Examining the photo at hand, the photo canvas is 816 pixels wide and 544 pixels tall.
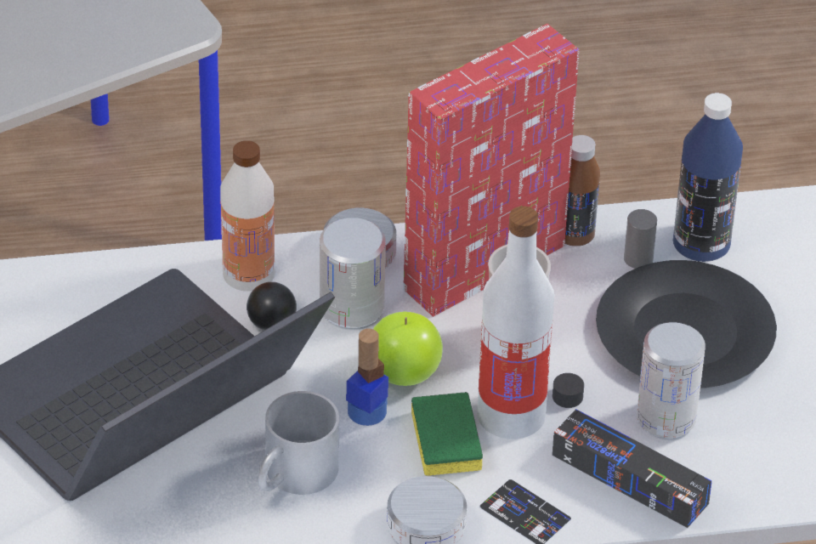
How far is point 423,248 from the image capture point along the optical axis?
3.60 m

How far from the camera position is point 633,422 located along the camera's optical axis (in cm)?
354.1

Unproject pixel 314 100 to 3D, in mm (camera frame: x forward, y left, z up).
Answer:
(5214, 153, 278)

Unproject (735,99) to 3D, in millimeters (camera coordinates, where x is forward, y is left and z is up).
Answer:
(5238, -535, 283)

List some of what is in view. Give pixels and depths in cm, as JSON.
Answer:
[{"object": "can", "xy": [426, 512], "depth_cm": 339.4}]

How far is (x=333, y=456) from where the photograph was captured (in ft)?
11.29

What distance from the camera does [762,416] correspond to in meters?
3.55

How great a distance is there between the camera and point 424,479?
11.243 ft

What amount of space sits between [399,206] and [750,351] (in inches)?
58.94

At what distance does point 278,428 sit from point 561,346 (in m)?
0.36

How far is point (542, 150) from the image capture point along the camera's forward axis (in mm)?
3597

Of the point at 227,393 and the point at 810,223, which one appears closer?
the point at 227,393

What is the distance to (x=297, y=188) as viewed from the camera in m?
5.06

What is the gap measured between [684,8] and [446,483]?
2.13 m

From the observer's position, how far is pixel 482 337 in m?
3.45

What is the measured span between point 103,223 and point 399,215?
46.2 cm

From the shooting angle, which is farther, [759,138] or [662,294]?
[759,138]
